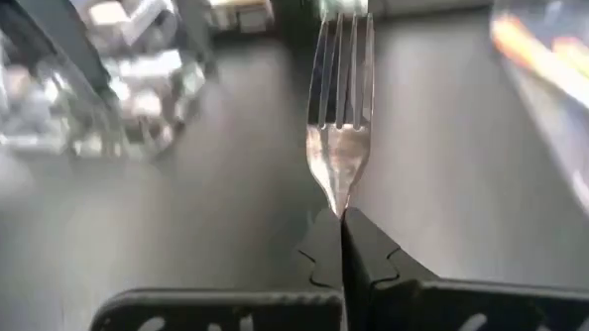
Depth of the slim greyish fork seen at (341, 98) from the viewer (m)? 0.120 m.
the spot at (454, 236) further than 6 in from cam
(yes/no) Yes.
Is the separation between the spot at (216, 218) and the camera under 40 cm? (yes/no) Yes.
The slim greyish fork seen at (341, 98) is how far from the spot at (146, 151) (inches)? 9.6 in.
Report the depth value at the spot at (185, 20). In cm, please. 34.3 cm.
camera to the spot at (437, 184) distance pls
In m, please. 0.215 m.
